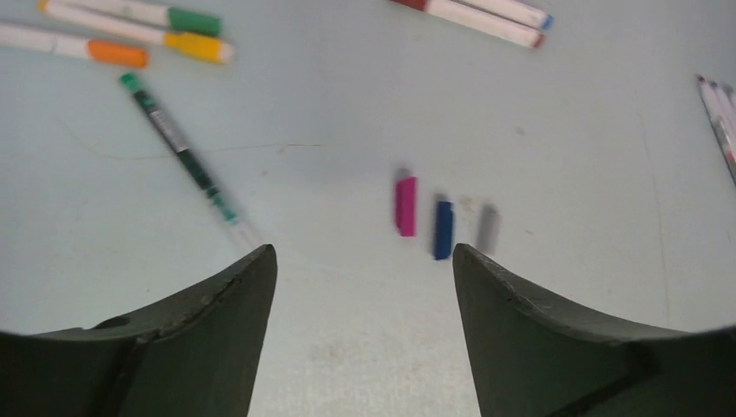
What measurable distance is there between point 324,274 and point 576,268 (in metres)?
0.197

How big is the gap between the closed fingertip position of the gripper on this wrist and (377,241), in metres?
0.115

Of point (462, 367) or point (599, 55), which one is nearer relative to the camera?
point (462, 367)

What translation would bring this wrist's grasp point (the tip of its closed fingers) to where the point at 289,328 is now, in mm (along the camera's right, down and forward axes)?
(-53, 63, 104)

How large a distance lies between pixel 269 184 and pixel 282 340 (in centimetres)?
10.6

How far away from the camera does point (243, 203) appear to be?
0.250 meters

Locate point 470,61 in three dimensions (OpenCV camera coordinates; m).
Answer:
(0.075, -0.111, 0.279)

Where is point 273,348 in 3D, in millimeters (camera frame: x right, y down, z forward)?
(-65, 94, 251)

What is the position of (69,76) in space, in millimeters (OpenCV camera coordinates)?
(-190, -84, 233)

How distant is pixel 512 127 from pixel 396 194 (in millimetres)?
105

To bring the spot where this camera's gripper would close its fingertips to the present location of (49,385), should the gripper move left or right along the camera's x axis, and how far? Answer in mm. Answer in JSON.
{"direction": "left", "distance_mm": 39}

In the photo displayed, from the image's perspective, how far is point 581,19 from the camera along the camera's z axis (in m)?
0.296

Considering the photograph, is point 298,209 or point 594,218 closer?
point 298,209

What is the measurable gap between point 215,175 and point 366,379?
17.4cm

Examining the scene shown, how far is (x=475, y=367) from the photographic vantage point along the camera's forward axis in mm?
121

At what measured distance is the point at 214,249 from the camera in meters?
0.246

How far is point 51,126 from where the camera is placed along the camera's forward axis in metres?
0.231

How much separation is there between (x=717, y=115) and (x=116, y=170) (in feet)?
1.509

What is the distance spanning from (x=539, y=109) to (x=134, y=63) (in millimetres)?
287

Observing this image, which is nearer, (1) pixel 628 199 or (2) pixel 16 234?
(2) pixel 16 234

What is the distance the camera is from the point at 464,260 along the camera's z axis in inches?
5.19

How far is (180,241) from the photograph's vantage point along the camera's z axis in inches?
9.54

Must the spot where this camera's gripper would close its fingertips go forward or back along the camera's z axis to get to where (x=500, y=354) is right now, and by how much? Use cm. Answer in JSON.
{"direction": "back", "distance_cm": 5.2}

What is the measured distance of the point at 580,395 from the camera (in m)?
0.062

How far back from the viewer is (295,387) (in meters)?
0.253
